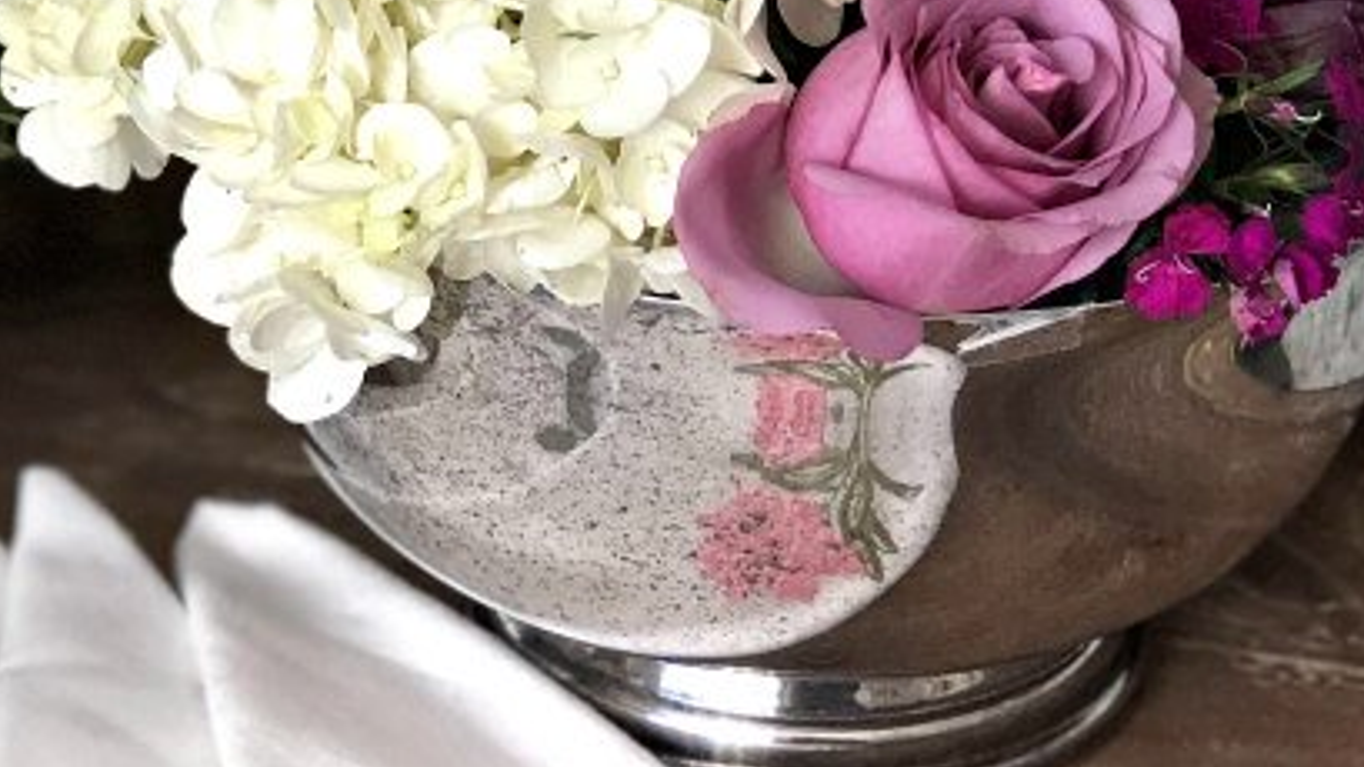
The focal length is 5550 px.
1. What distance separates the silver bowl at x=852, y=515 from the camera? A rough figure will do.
95 centimeters
